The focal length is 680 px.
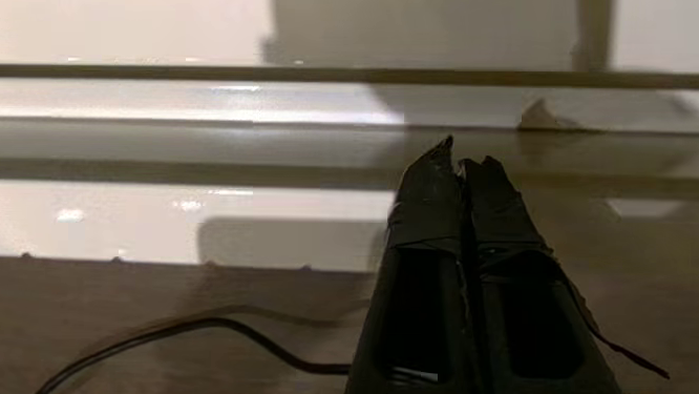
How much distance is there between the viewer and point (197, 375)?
678 millimetres

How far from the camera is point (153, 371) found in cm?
68.6

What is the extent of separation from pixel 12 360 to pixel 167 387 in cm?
16.7

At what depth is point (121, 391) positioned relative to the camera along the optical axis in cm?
70.4

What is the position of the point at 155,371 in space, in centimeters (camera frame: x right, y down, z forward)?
(-18.7, 17.1, 68.5)

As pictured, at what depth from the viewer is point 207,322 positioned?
65.1cm

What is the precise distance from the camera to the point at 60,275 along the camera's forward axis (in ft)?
2.186

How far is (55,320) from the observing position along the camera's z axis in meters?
0.687

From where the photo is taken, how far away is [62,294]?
0.673m

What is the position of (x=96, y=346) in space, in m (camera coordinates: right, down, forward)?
(-0.247, 0.147, 0.691)

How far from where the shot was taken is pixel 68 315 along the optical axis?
682mm

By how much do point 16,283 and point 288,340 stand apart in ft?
0.893

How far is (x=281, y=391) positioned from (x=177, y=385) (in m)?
0.106

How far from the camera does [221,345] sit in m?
0.659

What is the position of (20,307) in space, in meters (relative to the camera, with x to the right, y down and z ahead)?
(-0.319, 0.108, 0.690)
